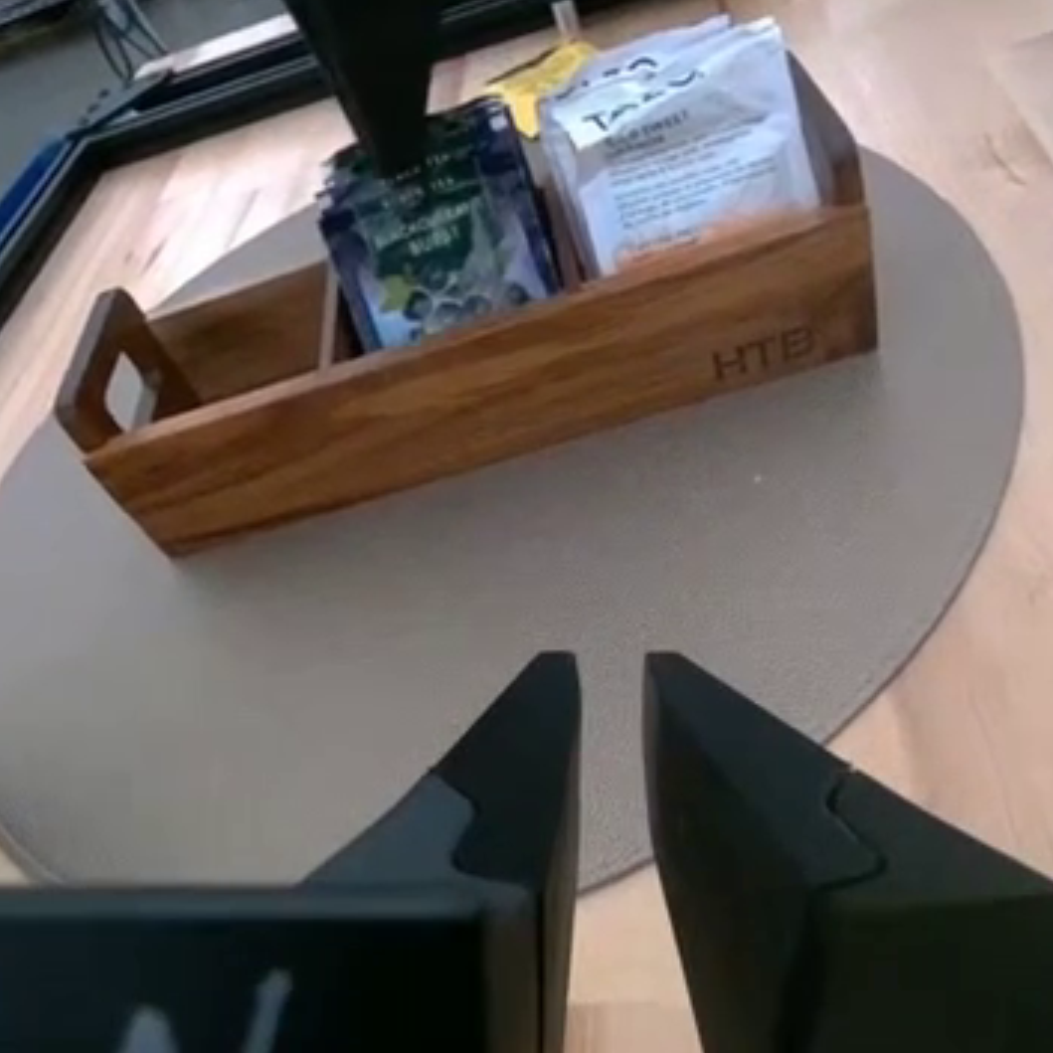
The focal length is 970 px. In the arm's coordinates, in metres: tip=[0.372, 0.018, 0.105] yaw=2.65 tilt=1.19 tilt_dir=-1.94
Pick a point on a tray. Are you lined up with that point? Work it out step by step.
Tray: at (454, 365)
Going straight down, the gripper lands at: (756, 1040)
Error right in the image ~ -0.049 m
Error up in the image ~ 0.172 m
Image right, in the arm's axes = (cos(yaw), sin(yaw)) = (cos(2.65), sin(2.65)) = (-0.882, 0.472)
Image up, in the arm's axes = (-sin(yaw), cos(yaw)) = (-0.472, -0.882)
Move = error right * image right + error up * image up = -0.049 * (-0.882, 0.472) + 0.172 * (-0.472, -0.882) = (-0.038, -0.175) m
Goal = tip + move = (0.372, 0.018) + (-0.038, -0.175) = (0.334, -0.157) m
Distance to move = sqrt((-0.038)**2 + (-0.175)**2) = 0.179 m
Lined up (within 0.02 m)? 0.179 >= 0.02, so no
